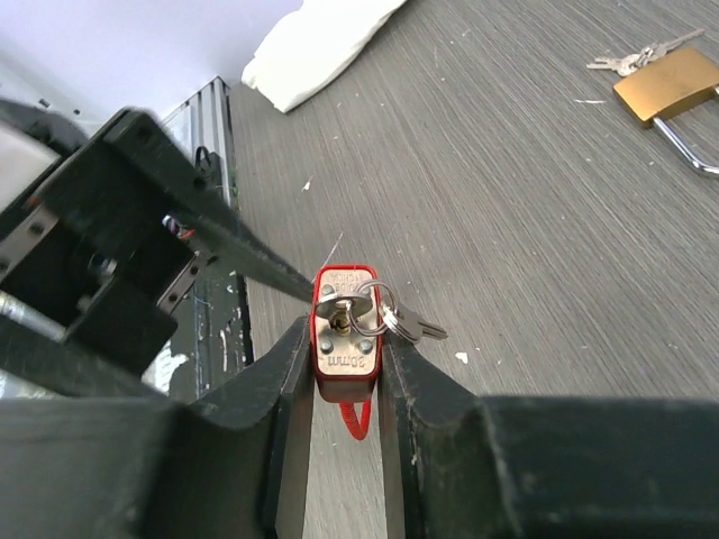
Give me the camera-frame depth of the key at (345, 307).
about 11.9 centimetres
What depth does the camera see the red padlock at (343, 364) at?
about 11.3 centimetres
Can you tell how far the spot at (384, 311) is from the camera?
about 12.0 centimetres
